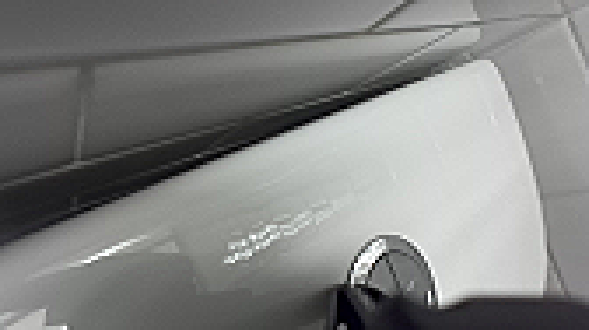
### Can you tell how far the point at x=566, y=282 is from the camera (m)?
0.328 meters

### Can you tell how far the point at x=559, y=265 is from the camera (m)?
0.328 meters

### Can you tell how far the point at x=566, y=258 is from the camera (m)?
0.322 meters

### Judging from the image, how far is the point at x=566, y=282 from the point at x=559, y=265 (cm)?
2.0 centimeters

